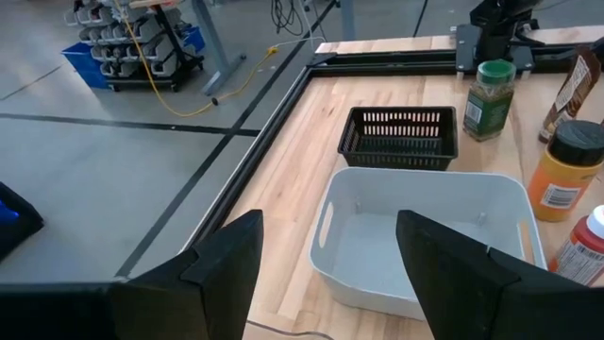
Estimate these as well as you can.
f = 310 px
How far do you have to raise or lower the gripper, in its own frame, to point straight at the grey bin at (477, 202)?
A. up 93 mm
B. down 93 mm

B

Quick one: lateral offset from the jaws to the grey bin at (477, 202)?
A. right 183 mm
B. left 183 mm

A

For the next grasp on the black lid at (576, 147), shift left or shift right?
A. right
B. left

A

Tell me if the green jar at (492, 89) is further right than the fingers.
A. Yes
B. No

A

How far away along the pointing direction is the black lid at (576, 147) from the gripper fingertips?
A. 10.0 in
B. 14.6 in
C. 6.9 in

C

